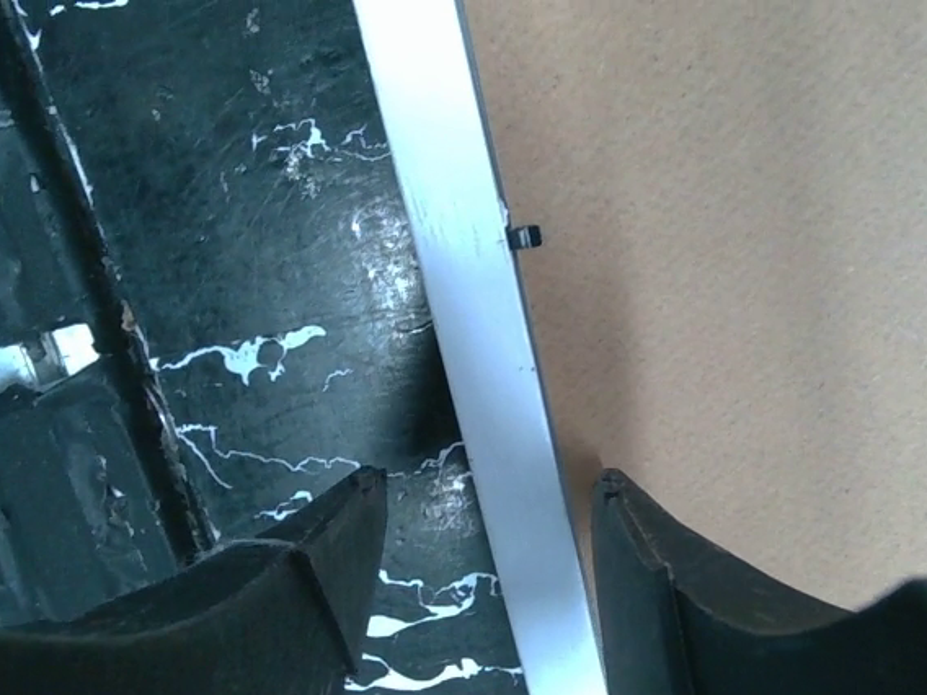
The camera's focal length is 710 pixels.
Is the backing board at column 890, row 294 on the gripper's right or left side? Tell me briefly.
=> Right!
Is the white frame rail at column 480, row 327 within a radius of 1.8 cm around the gripper fingertips? Write 1 for yes and 0 for no.
=> 0
The backing board at column 890, row 294 is how far from the camera, in centimetres? Tell me briefly.
=> Somewhere near 14.2 cm.
